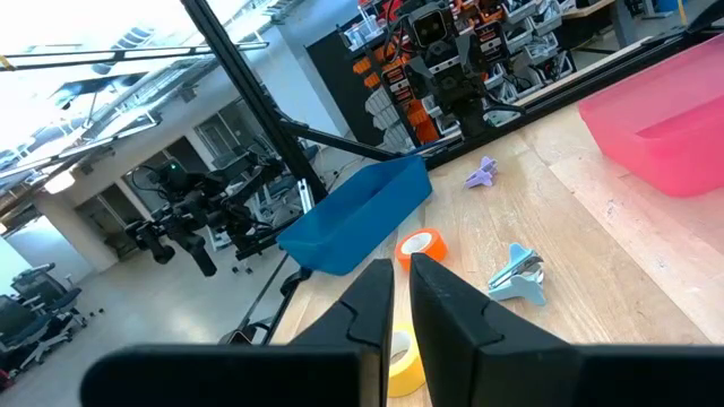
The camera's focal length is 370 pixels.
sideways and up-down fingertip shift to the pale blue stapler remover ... right: 10.8 centimeters and down: 9.9 centimeters
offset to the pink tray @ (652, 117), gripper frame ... right: 30.7 centimeters, up: 0.7 centimeters and forward: 31.3 centimeters
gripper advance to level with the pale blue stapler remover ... 14.9 centimeters
